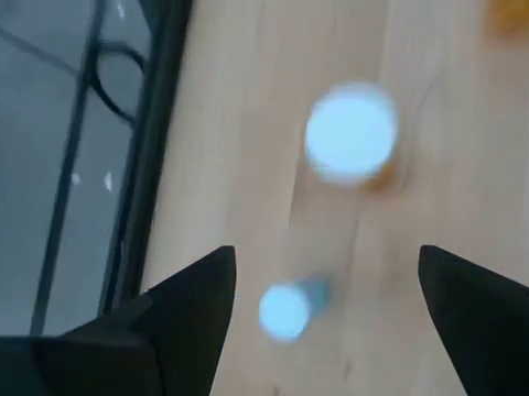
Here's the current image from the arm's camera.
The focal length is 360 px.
Question: How far away from the fingertips is the smaller pale-blue bottle located at x=285, y=310?
[1] 45 mm
[2] 79 mm
Answer: 2

